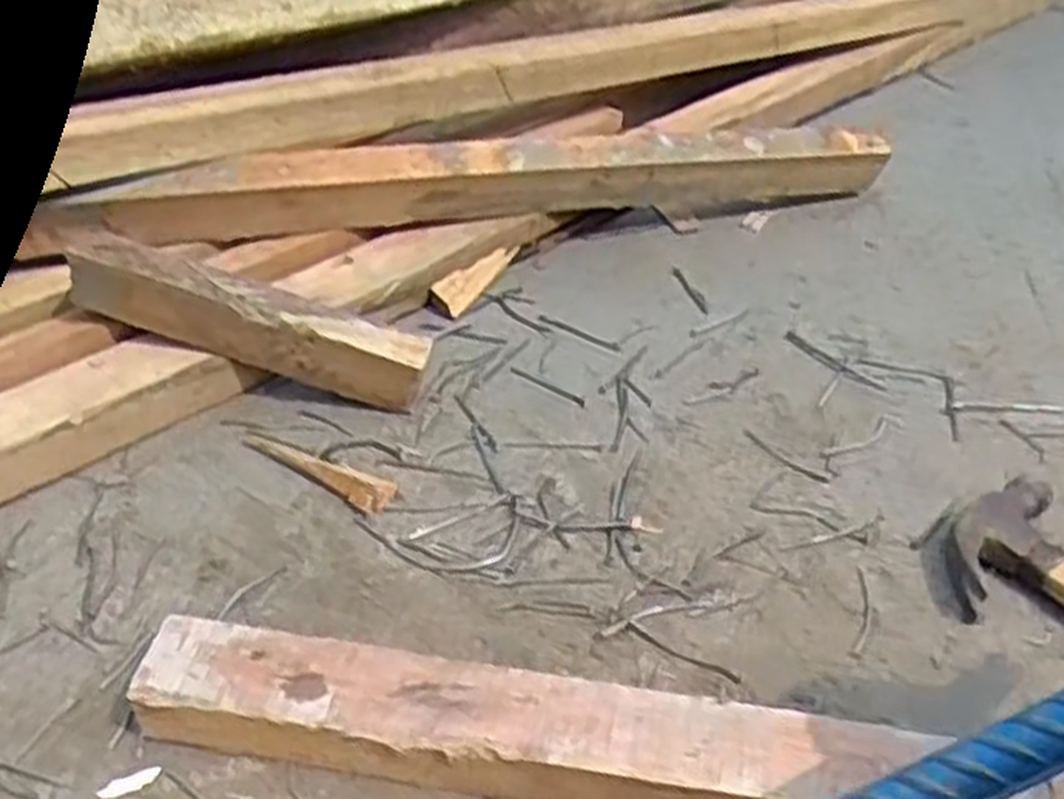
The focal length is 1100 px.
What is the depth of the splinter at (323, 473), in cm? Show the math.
Edges: (242, 441), (395, 497)
Physical size ≈ 11.3 cm
Size in pixels = √((395 − 242)² + (497 − 441)²) = 163 px
Depth = focal length × physical size ÷ size in pixels = 1100 × 11.3 ÷ 163 = 76.3 cm
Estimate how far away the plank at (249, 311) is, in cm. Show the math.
Edges: (67, 258), (424, 378)
Physical size ≈ 27.3 cm
Size in pixels = √((424 − 67)² + (378 − 258)²) = 377 px
Depth = focal length × physical size ÷ size in pixels = 1100 × 27.3 ÷ 377 = 79.7 cm
